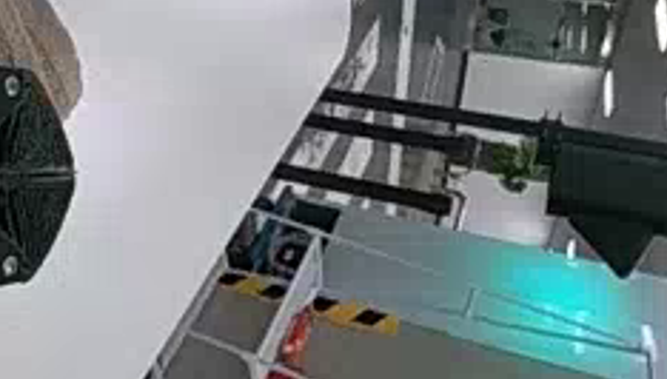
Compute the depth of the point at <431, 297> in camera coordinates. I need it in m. 2.398 meters
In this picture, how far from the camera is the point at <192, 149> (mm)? 403 millimeters
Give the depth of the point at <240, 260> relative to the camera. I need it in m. 2.557 meters
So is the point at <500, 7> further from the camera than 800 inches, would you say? no
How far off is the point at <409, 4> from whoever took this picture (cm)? 549.2 centimeters
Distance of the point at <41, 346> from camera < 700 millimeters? yes
